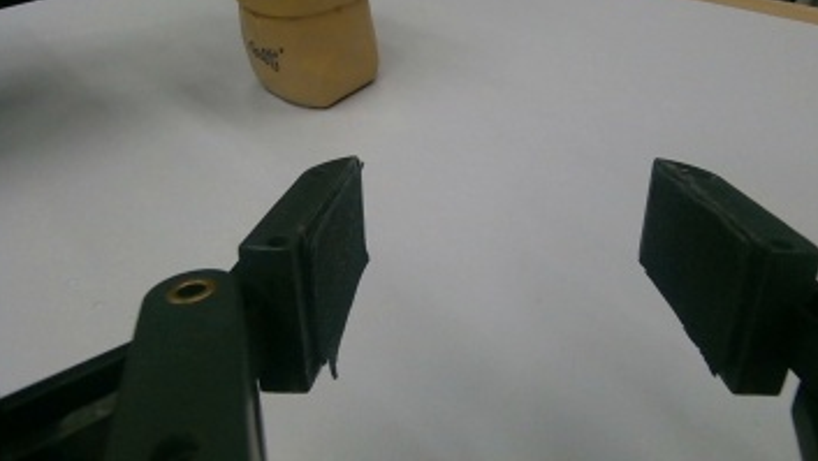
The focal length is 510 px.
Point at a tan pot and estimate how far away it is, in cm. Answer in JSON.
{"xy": [307, 26], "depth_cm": 27.2}
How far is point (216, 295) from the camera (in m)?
0.066
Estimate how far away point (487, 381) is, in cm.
16.9
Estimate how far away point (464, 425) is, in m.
0.157
